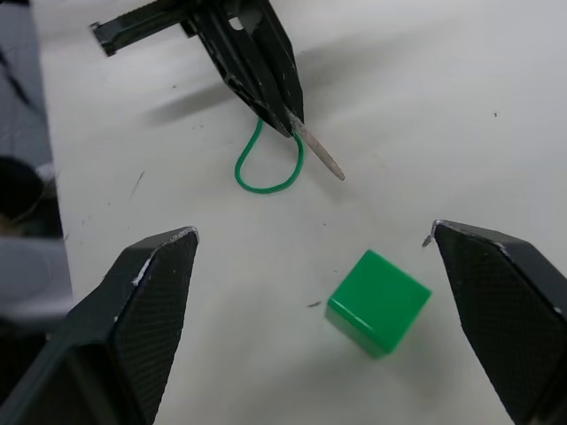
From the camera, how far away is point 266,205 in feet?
0.552

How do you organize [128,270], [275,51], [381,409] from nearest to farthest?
1. [128,270]
2. [381,409]
3. [275,51]

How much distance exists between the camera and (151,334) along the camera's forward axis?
2.68 inches

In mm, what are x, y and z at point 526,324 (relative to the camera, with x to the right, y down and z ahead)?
(45, 21, 64)

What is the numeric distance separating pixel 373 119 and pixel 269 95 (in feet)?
0.211

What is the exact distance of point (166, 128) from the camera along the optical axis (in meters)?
0.199

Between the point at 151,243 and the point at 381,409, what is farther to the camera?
the point at 381,409

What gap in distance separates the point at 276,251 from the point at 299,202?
0.028 metres

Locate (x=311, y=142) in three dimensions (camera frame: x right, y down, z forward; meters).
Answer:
(0.013, -0.032, 0.168)

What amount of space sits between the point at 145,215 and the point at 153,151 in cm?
4.0

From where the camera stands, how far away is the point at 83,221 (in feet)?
0.572

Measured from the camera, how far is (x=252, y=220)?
0.165 m

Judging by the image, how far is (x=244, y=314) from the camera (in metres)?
0.135

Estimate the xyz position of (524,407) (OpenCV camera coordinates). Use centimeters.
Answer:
(4.6, 3.8, 6.6)

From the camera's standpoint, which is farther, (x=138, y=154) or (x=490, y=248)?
(x=138, y=154)

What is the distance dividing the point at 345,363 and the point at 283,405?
0.088 ft

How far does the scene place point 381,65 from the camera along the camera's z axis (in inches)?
8.19

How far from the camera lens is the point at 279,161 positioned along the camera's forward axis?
181 millimetres

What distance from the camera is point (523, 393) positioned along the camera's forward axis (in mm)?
66

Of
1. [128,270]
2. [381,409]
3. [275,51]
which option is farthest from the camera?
[275,51]

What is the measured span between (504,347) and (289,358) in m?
0.076

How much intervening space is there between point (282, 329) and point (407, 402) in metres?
0.050

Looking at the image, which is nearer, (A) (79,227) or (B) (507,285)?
(B) (507,285)
